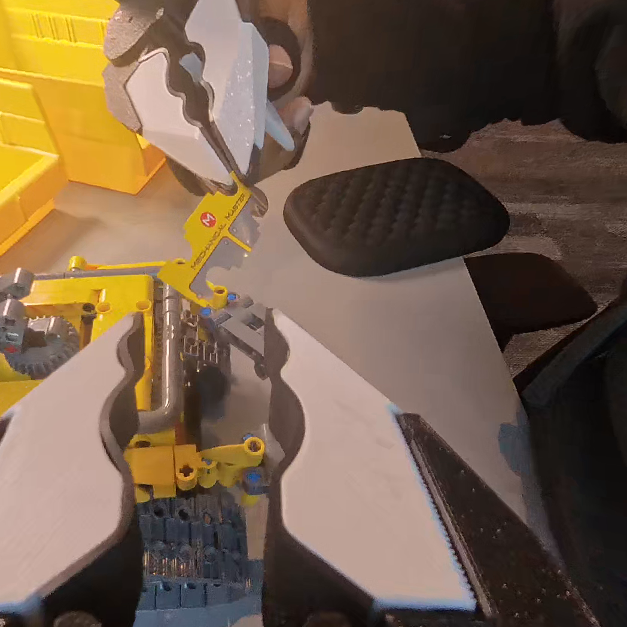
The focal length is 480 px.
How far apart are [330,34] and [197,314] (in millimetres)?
223

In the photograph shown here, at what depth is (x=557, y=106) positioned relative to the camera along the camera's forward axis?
0.42m

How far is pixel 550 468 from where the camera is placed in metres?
0.29

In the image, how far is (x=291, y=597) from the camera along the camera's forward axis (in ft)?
0.24

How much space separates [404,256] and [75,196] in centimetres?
30.4

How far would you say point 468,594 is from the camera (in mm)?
66

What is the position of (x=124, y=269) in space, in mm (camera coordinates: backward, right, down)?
(-206, -85, -19)

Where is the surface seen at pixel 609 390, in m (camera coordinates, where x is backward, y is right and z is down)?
(-0.274, 0.142, 0.042)

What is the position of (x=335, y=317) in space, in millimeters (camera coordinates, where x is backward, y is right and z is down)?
(-369, 12, 5)

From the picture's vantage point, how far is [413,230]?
42.3 centimetres

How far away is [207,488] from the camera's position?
0.17m

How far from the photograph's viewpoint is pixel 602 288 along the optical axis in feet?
5.29

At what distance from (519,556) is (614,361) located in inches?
9.14

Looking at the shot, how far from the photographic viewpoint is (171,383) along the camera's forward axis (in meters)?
0.17

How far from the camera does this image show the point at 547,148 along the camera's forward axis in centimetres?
220.9
